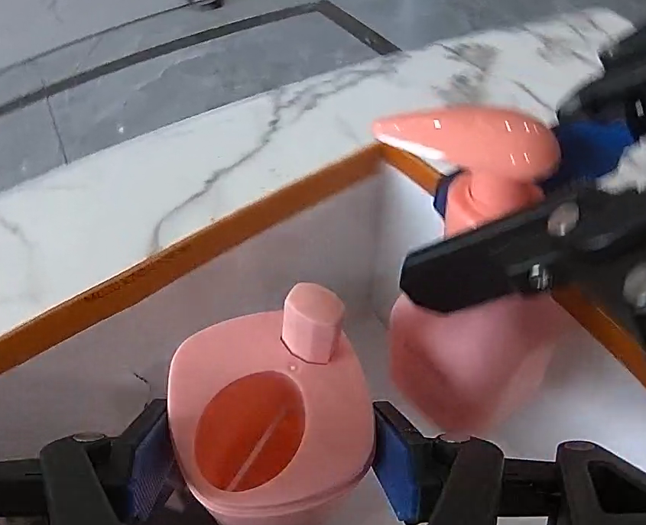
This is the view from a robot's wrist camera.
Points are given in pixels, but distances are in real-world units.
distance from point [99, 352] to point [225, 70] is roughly 109 cm
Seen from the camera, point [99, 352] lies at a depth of 19 cm.
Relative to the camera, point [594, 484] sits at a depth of 9 cm.
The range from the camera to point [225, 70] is 118 cm.
